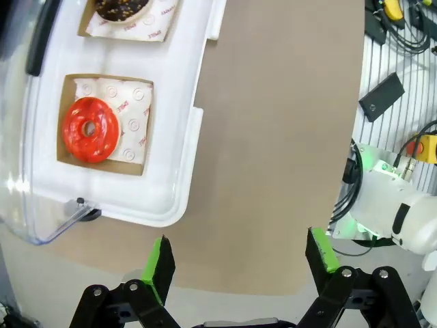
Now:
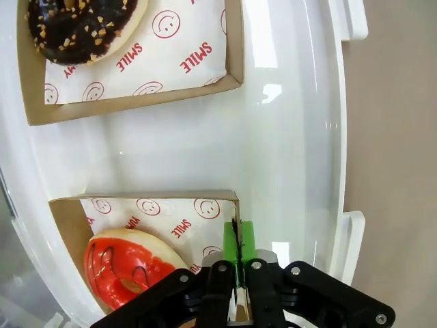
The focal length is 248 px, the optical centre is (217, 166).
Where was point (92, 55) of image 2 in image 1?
[119, 19]
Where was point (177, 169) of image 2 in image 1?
[130, 75]
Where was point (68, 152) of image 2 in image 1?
[82, 58]
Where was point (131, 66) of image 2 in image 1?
[129, 31]
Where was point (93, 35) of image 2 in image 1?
[123, 12]
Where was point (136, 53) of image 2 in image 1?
[133, 26]
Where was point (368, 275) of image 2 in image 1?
[214, 169]
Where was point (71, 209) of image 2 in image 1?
[71, 83]
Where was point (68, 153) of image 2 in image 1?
[82, 59]
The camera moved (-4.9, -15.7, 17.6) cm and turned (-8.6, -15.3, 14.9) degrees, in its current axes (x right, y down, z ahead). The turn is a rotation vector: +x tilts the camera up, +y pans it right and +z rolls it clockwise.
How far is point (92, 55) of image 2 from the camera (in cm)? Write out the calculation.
In image 1: (119, 19)
Lens distortion: too large to triangulate
Depth by eye ≈ 11.4 cm
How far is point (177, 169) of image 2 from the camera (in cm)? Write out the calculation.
In image 1: (130, 75)
Lens distortion: too large to triangulate
Depth by eye ≈ 15.4 cm
